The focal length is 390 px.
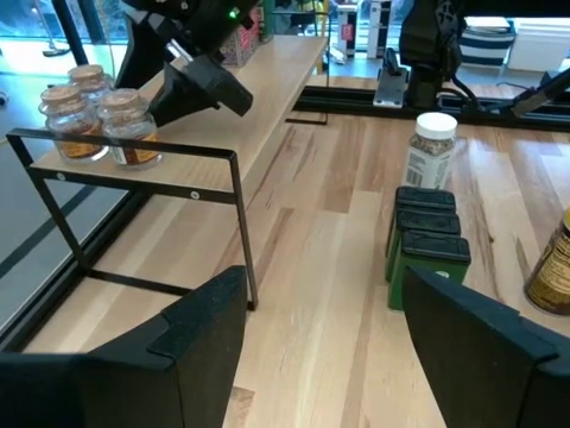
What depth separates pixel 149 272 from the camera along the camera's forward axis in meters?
0.43

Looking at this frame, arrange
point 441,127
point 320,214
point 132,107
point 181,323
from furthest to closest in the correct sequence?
point 320,214
point 441,127
point 132,107
point 181,323

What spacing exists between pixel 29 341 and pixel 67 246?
111 mm

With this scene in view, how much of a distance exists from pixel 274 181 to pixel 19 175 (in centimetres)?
209.9

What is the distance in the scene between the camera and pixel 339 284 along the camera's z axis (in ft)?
1.34

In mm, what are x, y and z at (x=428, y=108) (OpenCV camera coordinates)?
(248, -183, 669)

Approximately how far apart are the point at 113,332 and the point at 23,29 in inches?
168.77

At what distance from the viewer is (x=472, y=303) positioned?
77 millimetres

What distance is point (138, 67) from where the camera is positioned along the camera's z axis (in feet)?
1.23

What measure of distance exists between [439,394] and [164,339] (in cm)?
6.0

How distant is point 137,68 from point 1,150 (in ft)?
8.22

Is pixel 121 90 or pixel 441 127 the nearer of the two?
pixel 121 90

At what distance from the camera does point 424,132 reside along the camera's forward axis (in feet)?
1.46

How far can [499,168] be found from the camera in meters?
0.56

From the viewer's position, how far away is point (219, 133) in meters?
0.37

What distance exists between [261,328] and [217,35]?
27.3 centimetres

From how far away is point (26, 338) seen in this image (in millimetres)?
370

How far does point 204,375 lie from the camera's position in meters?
0.07

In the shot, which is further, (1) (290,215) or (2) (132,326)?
(1) (290,215)

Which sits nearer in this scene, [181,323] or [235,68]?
[181,323]

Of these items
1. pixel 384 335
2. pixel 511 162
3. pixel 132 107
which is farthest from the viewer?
pixel 511 162

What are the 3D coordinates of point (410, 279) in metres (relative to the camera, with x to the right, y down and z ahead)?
(0.031, 0.017, 0.096)

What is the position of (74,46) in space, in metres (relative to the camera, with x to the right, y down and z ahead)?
(-1.399, -1.107, 2.520)
